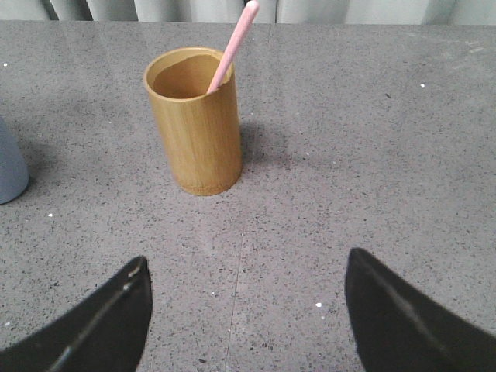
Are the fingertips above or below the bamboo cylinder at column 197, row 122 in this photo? Below
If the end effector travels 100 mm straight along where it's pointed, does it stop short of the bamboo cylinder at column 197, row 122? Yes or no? Yes
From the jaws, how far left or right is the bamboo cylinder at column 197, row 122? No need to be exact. Left: 2 in
